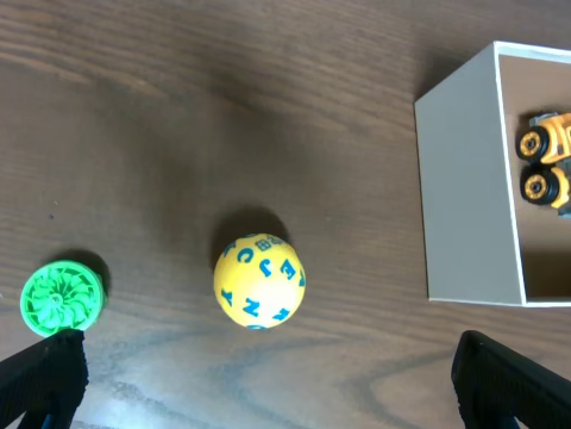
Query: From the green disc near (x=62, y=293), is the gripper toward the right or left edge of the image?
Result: right
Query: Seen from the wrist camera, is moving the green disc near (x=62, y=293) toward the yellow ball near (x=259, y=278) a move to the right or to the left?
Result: right
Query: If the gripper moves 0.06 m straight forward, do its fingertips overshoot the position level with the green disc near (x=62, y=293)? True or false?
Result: false
